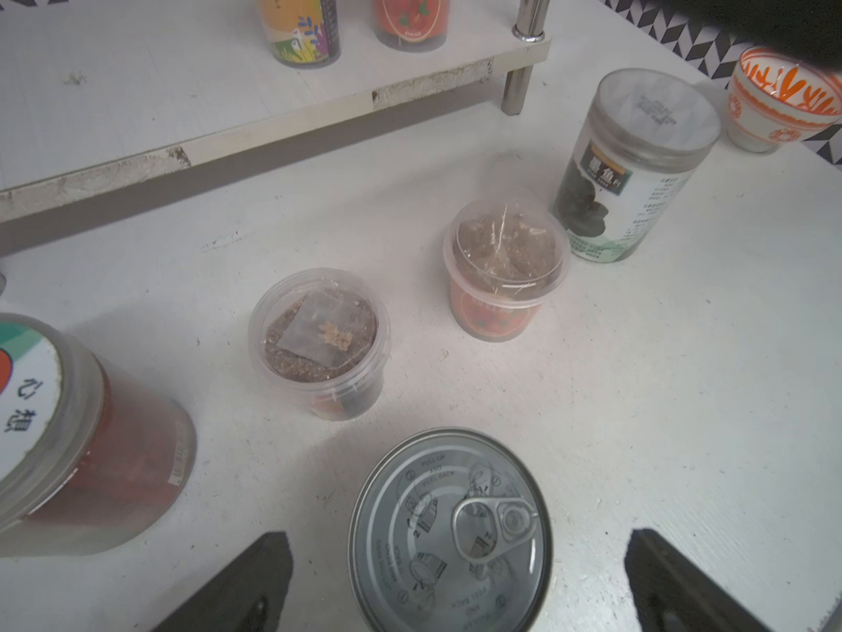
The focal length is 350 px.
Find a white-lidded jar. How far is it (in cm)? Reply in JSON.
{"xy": [651, 126], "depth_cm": 22.5}
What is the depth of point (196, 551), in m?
0.187
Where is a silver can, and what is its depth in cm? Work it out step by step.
Location: (451, 527)
Edge pixels: (350, 530), (550, 530)
Apparent span = 550 - 350 = 200 px
Physical span ≈ 7.6 cm
Distance from the camera = focal length * physical span / apparent span = 350 * 7.6 / 200 = 13.3 cm
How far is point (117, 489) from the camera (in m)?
0.157
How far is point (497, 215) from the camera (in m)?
0.228
